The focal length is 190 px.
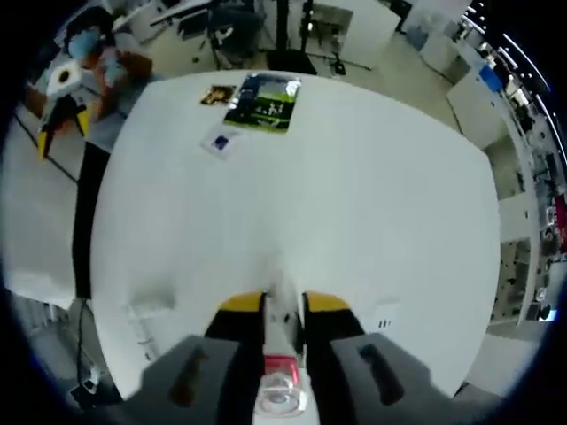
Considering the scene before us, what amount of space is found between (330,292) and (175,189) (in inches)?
11.31

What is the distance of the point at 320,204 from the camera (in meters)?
0.271

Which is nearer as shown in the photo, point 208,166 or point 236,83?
point 208,166

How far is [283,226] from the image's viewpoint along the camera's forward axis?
0.859ft

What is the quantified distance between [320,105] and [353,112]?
6.7 centimetres

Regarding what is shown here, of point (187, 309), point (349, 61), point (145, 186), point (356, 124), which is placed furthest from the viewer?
point (349, 61)

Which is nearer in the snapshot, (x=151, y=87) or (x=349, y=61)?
(x=151, y=87)

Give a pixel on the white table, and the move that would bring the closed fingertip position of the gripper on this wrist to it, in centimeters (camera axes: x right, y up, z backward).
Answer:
(354, 221), offset (9.6, 3.8, -14.1)

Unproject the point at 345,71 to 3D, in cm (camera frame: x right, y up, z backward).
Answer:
(53.8, 123.8, -124.1)

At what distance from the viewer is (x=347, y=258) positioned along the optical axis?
257 millimetres

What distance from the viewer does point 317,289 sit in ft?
0.809

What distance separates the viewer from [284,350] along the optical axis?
223 mm

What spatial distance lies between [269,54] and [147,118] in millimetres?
1346

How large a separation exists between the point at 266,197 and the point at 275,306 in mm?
158

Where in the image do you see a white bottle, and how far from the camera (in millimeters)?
[280, 336], 228 millimeters

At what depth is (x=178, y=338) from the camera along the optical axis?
213 millimetres

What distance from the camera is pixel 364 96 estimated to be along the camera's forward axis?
1.069ft

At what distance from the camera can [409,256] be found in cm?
26.3

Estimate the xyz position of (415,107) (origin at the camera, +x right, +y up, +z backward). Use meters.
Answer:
(1.296, 1.024, -1.288)
